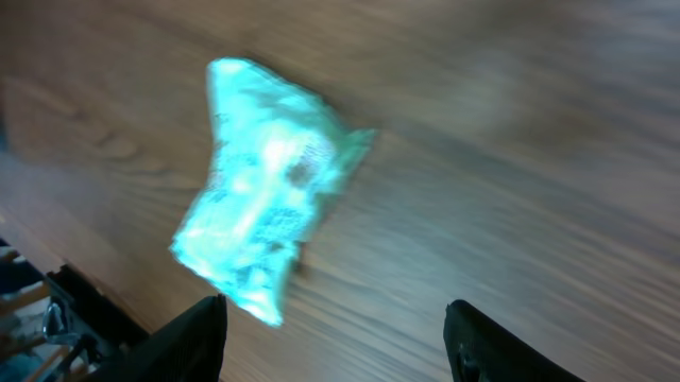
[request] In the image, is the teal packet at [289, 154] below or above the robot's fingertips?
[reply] above
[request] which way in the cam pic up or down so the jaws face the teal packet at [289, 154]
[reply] up
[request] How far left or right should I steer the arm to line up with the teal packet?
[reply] 22 mm left
